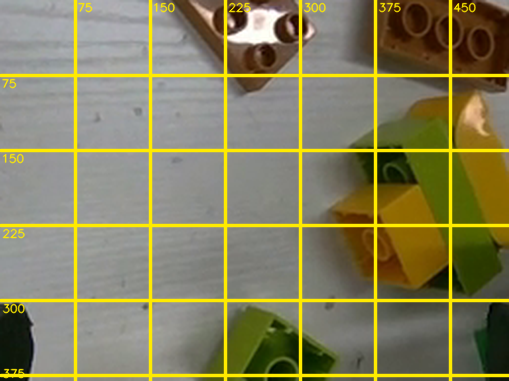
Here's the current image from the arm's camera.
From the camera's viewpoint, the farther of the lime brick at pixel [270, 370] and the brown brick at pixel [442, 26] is the brown brick.
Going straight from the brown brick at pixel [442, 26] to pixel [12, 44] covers 15.9 centimetres.
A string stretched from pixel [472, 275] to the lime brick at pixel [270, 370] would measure 8.1 centimetres.
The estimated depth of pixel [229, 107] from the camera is 26.3 centimetres.
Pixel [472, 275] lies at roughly 27.3 centimetres from the camera.
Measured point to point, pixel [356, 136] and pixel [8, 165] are 12.5 centimetres apart.
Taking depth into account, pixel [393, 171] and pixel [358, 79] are 3.7 centimetres apart.
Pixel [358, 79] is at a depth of 28.7 centimetres.
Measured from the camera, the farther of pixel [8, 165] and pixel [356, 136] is pixel [356, 136].
